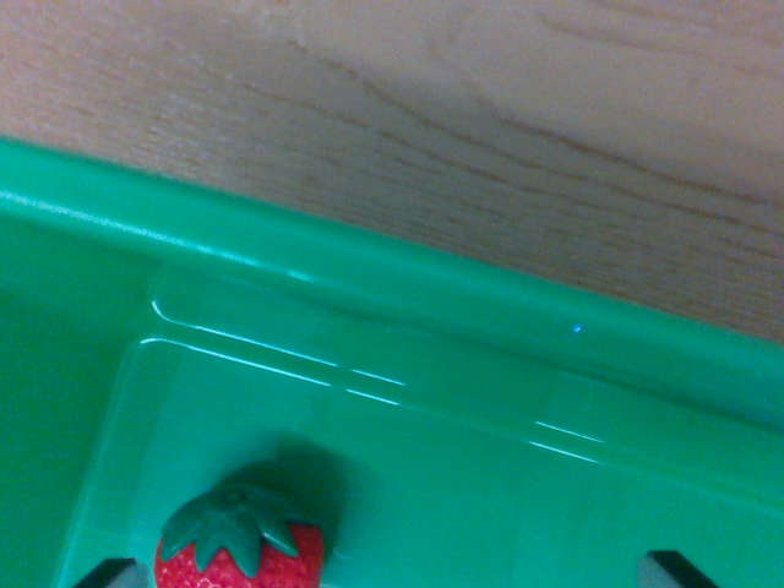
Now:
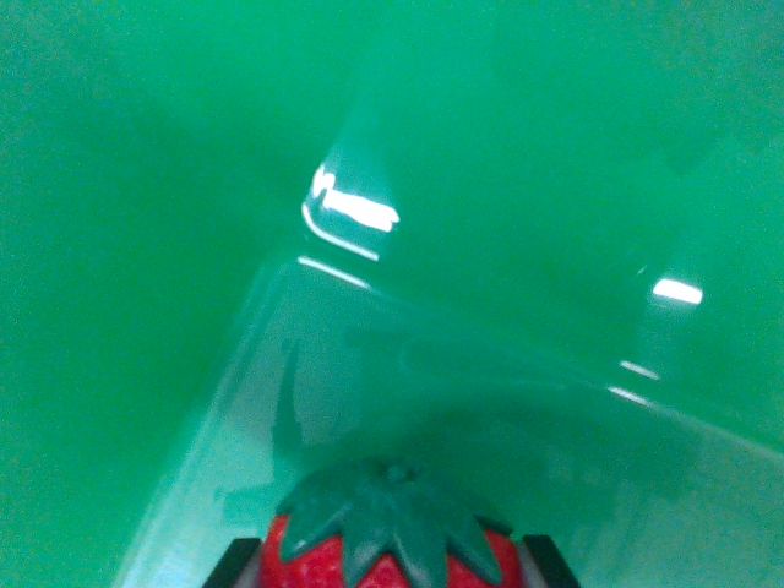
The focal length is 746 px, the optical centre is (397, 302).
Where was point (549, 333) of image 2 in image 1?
[350, 371]
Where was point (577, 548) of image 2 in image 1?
[388, 524]
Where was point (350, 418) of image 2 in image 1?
[213, 453]
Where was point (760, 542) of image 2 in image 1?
[517, 502]
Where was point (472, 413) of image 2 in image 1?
[302, 437]
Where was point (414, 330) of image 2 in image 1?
[253, 381]
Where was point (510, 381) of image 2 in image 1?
[327, 410]
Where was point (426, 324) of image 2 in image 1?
[261, 375]
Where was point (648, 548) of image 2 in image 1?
[438, 517]
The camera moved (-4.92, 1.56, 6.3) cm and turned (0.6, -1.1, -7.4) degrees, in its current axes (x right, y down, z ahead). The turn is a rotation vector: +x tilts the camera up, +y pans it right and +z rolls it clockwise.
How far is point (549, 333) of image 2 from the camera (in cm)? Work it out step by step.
In image 1: (350, 371)
Lens distortion: small
Corrected for the turn = (350, 371) rotated by (-0.6, 1.1, 7.4) degrees = (355, 373)
Shift in x = 355 − 549 = -194 px
Pixels from centre = 355 − 397 = -42 px
Depth = (focal length × move right − pixels from centre × move ahead) ÷ shift = (746 × (-4.92) − (-42) × 6.3) ÷ (-194) = (-3670.32 − (-264.6)) ÷ (-194) = -3405.72 ÷ (-194) = 17.6 cm
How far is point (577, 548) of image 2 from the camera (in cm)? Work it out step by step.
In image 1: (388, 524)
Lens distortion: small
Corrected for the turn = (388, 524) rotated by (-0.6, 1.1, 7.4) degrees = (373, 530)
Shift in x = 373 − 577 = -204 px
Pixels from centre = 373 − 397 = -24 px
Depth = (focal length × move right − pixels from centre × move ahead) ÷ shift = (746 × (-4.92) − (-24) × 6.3) ÷ (-204) = (-3670.32 − (-151.2)) ÷ (-204) = -3519.12 ÷ (-204) = 17.3 cm
